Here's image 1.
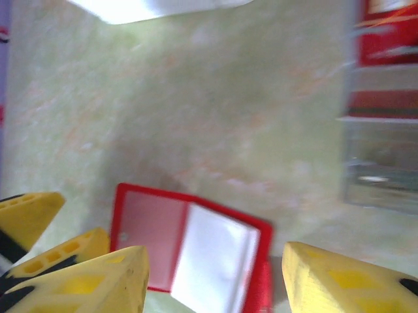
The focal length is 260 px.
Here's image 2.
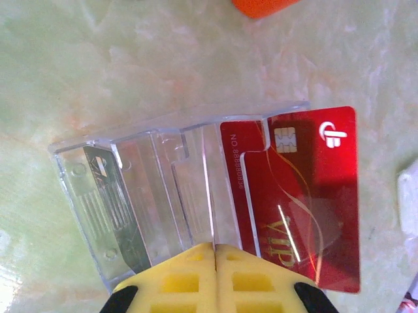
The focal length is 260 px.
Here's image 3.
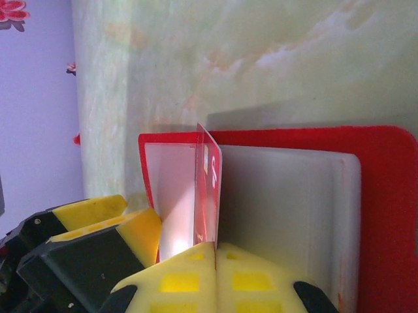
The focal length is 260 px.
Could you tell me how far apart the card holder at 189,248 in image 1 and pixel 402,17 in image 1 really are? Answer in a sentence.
The real-world distance between the card holder at 189,248 in image 1 and pixel 402,17 in image 1 is approximately 0.224 m.
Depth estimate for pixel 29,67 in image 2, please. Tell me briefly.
The depth of pixel 29,67 in image 2 is 0.135 m.
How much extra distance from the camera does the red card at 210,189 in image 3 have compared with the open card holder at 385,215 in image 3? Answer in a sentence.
Relative to the camera, the red card at 210,189 in image 3 is deeper than the open card holder at 385,215 in image 3 by 0.049 m.
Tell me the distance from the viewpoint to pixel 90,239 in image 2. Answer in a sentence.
Looking through the camera, pixel 90,239 in image 2 is about 0.164 m away.
